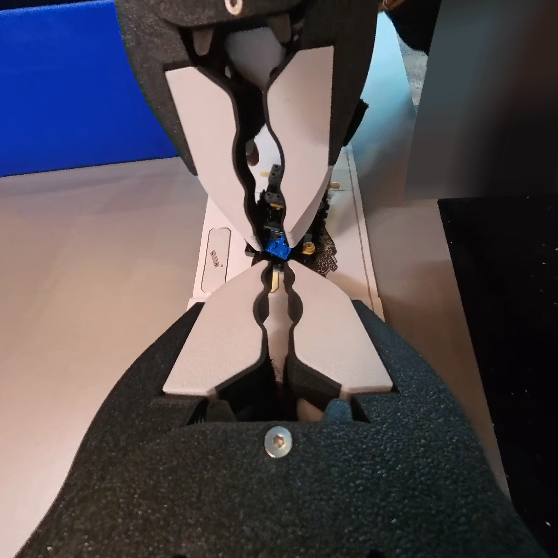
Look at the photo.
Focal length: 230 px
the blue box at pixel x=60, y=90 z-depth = 6 inches
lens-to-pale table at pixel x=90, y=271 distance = 7 inches
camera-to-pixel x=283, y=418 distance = 5 inches
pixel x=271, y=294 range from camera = 6 inches
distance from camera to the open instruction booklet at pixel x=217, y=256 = 7 inches
